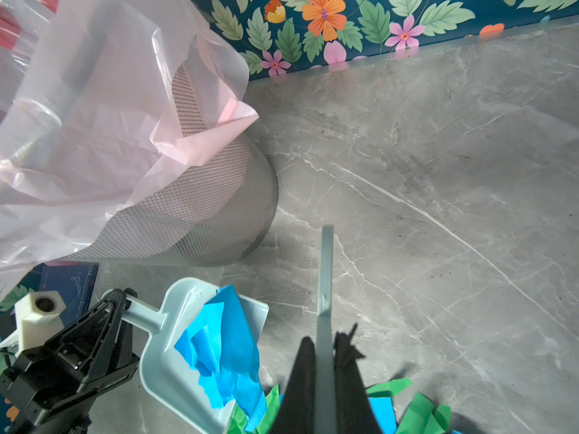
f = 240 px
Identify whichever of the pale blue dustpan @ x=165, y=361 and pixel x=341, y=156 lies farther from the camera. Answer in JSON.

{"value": "pixel x=341, y=156"}

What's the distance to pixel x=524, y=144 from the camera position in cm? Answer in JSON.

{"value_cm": 27.4}

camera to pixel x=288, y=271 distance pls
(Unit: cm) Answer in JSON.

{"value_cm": 36.7}

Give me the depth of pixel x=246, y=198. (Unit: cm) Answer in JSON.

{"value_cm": 35.4}

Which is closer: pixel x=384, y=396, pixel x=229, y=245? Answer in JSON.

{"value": "pixel x=384, y=396"}

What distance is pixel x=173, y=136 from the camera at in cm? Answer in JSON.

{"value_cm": 19.3}

